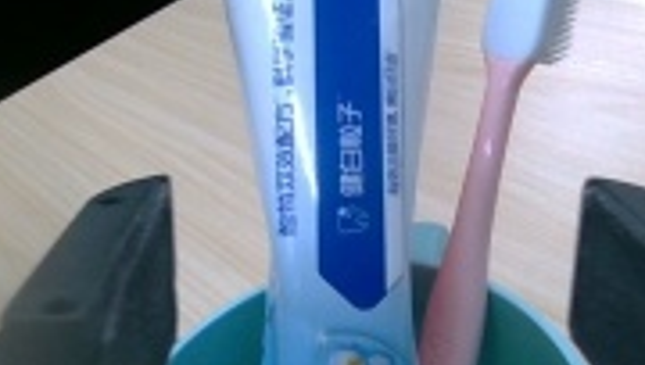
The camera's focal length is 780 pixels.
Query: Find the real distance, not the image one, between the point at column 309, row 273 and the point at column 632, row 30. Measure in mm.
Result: 352 mm
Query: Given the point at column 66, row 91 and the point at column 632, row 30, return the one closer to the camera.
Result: the point at column 632, row 30
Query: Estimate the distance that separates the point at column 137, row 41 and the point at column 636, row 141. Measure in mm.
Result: 336 mm
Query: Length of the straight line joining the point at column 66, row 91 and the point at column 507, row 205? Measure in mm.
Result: 310 mm
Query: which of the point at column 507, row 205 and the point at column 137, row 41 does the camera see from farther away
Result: the point at column 137, row 41
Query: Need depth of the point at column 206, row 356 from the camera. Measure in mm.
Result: 158 mm
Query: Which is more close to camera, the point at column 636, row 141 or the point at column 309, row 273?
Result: the point at column 309, row 273
